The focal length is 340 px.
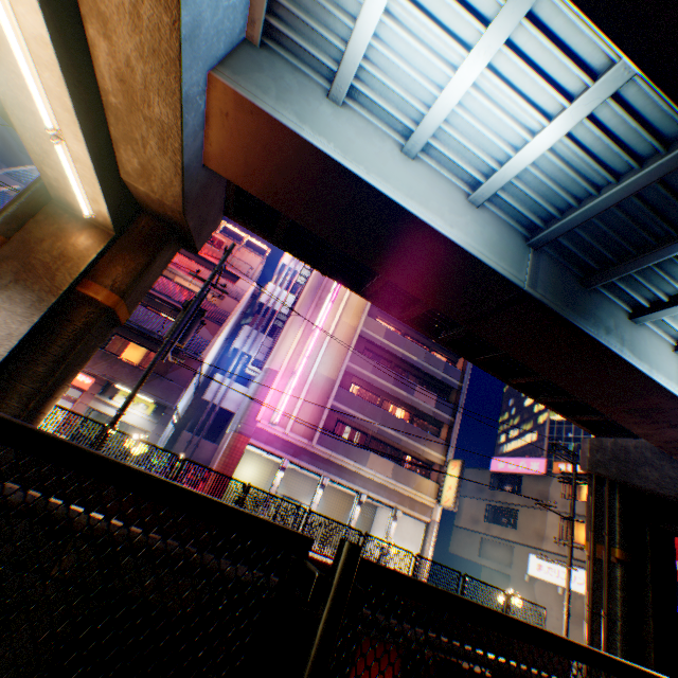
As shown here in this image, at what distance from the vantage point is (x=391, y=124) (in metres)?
6.90

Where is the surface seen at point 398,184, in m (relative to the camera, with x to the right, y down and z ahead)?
(1.17, -3.02, 6.64)

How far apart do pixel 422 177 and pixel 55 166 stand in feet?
24.7

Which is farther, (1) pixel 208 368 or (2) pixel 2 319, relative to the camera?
(1) pixel 208 368

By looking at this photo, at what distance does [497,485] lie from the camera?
33781mm

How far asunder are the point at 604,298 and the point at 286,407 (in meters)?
18.1

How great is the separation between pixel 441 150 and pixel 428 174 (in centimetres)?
47

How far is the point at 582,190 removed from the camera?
6660 millimetres

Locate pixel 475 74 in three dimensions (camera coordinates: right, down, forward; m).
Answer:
(2.17, -4.21, 5.40)

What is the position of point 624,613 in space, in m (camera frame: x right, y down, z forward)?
(10.02, 9.65, 11.90)

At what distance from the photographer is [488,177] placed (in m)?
7.05

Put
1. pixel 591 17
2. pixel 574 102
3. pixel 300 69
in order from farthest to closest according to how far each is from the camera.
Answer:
pixel 300 69, pixel 574 102, pixel 591 17

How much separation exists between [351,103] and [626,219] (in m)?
5.92

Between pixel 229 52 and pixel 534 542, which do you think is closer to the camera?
pixel 229 52

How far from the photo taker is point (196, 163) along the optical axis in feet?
23.0

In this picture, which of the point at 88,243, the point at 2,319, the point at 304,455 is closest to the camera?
the point at 2,319

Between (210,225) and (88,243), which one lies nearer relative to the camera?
(88,243)

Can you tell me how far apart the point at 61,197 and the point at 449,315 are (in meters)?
9.82

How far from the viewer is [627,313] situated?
28.1ft

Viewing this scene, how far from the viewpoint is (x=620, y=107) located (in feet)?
17.4

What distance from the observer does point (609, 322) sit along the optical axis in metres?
8.12

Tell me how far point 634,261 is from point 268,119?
7.85 m

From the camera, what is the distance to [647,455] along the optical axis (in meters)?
12.9
